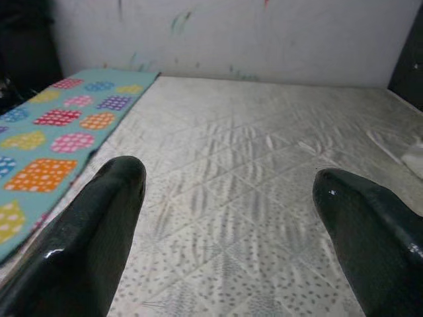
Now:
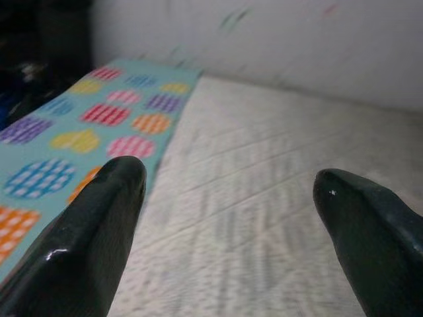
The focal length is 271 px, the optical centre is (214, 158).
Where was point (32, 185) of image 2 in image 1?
out of view
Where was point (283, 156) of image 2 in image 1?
[215, 137]
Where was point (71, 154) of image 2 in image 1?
[16, 152]
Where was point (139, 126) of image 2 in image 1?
[86, 124]
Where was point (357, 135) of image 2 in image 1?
[298, 112]
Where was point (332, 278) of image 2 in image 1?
[223, 229]
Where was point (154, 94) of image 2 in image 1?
[109, 96]
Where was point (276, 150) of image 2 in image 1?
[210, 132]
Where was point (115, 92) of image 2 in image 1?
[71, 98]
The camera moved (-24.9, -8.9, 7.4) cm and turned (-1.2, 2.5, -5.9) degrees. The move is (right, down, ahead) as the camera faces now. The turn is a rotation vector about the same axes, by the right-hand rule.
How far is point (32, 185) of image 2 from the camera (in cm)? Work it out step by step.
Same point in image 1: out of view, so can't triangulate
Depth by eye ~ 61.2 cm
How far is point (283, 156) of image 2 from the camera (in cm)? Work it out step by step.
Same point in image 1: (215, 137)
Lens distortion: small
With the camera's turn undone = (215, 137) rotated by (1.2, -2.5, 5.9) degrees = (206, 131)
Disparity in x = 206 - 283 = -77 px
Pixels from centre = 206 - 214 = -8 px
Depth = (focal length * move right - pixels from centre * move ahead) / disparity = (271 * (-24.9) - (-8) * 7.4) / (-77) = (-6747.9 - (-59.2)) / (-77) = -6688.7 / (-77) = 86.9 cm
